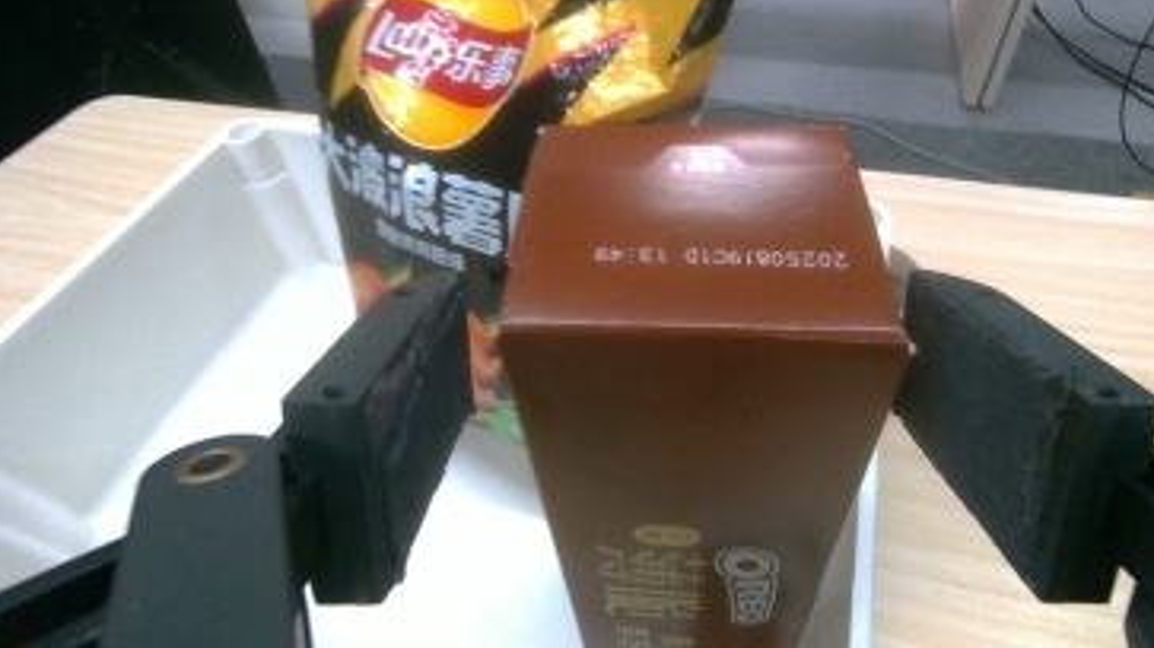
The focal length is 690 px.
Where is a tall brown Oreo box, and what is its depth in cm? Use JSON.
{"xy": [704, 344], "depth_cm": 7.3}
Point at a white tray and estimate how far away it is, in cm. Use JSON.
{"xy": [154, 357], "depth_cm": 29.0}
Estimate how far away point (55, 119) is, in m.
1.17
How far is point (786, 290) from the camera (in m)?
0.07
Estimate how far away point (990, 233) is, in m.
0.36
